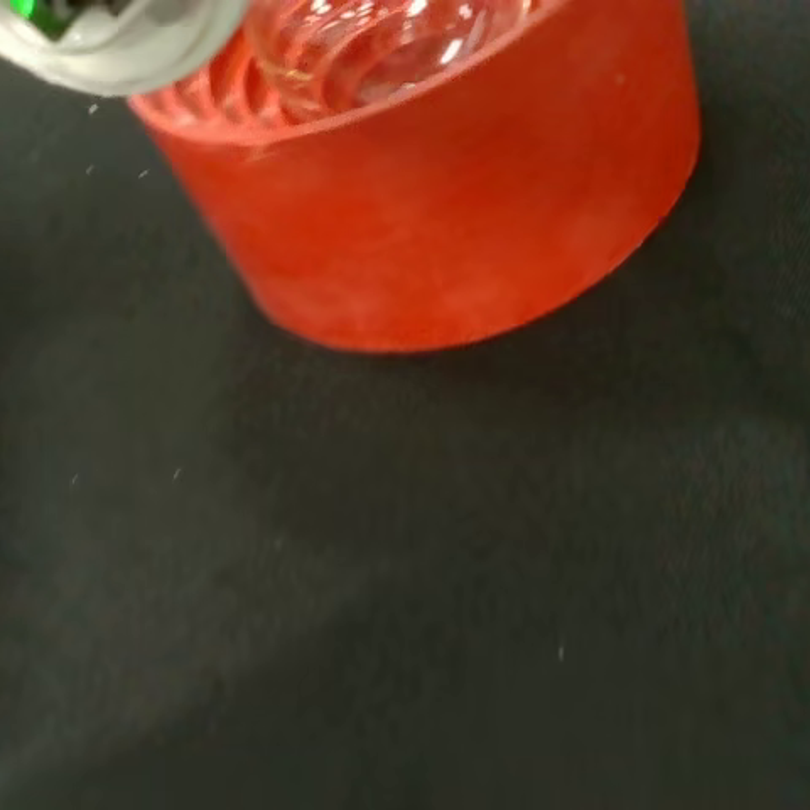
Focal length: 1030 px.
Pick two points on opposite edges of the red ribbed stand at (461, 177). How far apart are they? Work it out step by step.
Real size ≈ 8.6 cm
Edges: (203, 210), (695, 148)
Size in pixels = √((695 - 203)² + (210 - 148)²) = 496 px
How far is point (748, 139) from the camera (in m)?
0.19
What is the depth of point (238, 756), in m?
0.15
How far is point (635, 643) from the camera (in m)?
0.14
